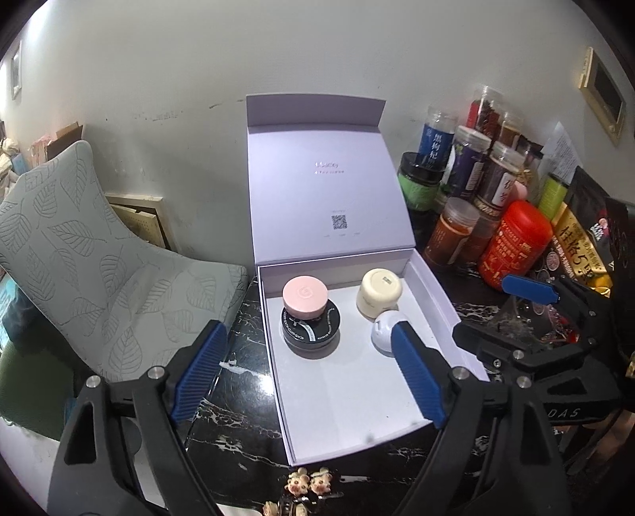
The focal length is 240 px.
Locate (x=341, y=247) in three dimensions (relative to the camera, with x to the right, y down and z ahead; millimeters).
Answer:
(41, -8, 312)

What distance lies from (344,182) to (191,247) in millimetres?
642

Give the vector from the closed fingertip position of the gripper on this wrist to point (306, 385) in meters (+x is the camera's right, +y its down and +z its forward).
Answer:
(-0.004, 0.111, 0.113)

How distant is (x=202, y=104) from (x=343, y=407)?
2.029ft

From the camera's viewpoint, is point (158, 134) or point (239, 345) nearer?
point (239, 345)

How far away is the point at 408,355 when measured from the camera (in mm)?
94

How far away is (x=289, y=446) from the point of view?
160 millimetres

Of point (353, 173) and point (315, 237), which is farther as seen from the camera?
point (353, 173)

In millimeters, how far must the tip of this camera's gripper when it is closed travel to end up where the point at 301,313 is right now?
130

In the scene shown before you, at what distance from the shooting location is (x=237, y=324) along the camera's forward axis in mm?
298

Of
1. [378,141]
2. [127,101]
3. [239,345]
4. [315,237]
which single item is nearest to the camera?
[239,345]

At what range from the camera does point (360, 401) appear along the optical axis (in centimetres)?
23.1

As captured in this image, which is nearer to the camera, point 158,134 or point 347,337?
point 347,337

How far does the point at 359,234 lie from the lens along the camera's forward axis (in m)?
0.32

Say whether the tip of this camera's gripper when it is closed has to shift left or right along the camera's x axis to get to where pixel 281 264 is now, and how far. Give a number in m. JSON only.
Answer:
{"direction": "left", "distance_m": 0.035}

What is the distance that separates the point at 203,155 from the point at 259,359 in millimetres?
501

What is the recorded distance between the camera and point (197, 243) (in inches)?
29.75

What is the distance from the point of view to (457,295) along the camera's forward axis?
35.0cm

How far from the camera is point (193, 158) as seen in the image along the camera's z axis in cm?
54.2

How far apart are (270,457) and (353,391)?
11.9cm

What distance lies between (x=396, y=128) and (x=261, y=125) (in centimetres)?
25.6

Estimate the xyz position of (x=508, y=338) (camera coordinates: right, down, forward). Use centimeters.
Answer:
(10.9, 4.6, 9.5)

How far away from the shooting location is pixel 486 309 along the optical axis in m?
0.33

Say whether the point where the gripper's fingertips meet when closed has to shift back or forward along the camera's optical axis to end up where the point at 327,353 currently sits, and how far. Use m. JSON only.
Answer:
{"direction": "forward", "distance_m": 0.143}

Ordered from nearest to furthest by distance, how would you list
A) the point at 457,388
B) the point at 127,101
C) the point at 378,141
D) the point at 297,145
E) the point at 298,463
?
the point at 457,388 < the point at 298,463 < the point at 297,145 < the point at 378,141 < the point at 127,101

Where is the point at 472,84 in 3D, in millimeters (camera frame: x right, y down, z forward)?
(303, -317, 294)

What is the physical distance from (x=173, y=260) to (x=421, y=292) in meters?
0.73
